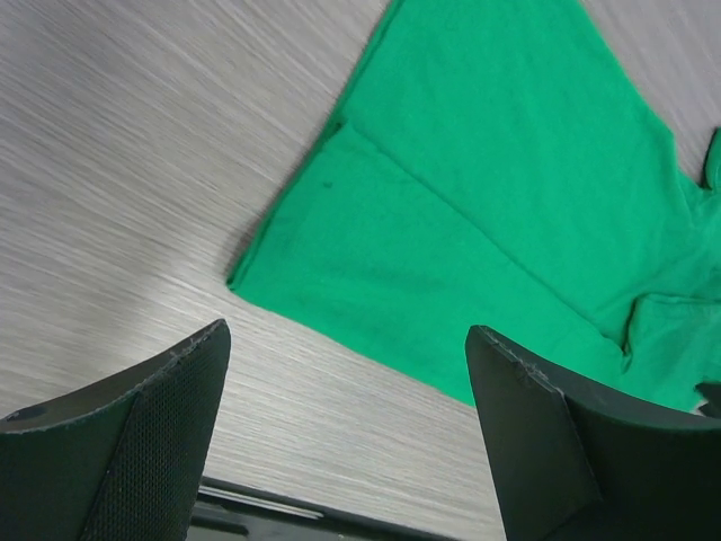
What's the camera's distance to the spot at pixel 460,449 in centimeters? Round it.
~41 cm
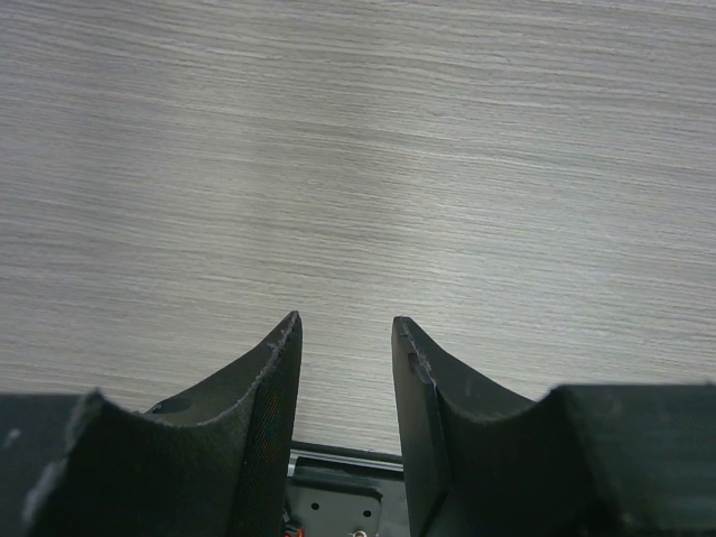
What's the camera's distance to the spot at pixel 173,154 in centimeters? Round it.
~29 cm
